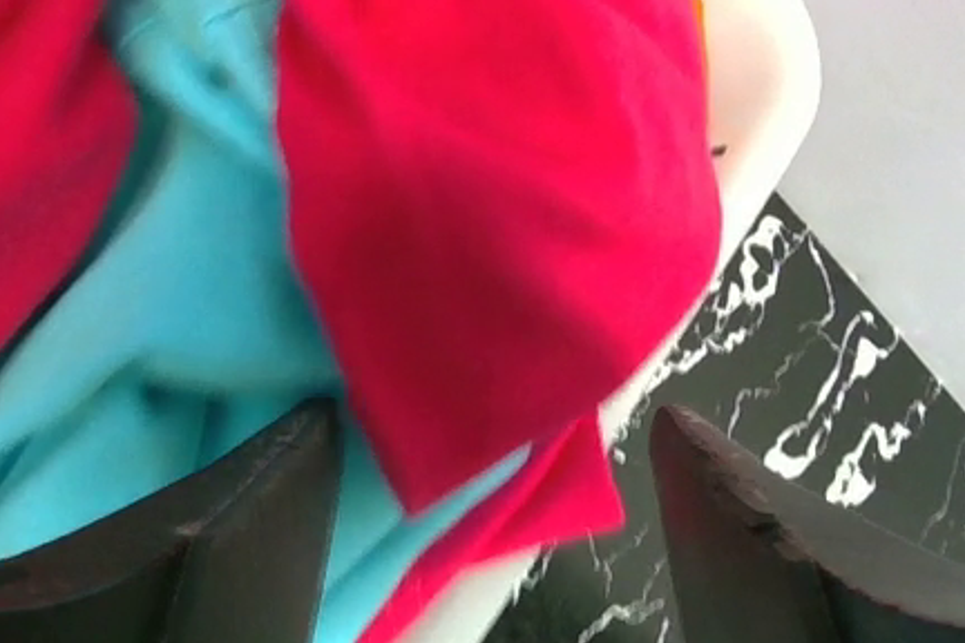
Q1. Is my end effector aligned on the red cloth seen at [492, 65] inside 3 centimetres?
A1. No

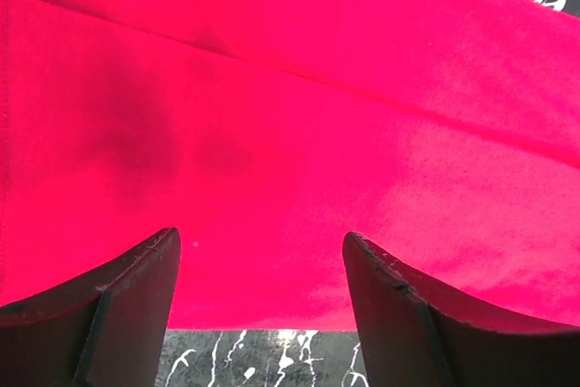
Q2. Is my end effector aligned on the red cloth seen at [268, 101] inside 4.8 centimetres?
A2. Yes

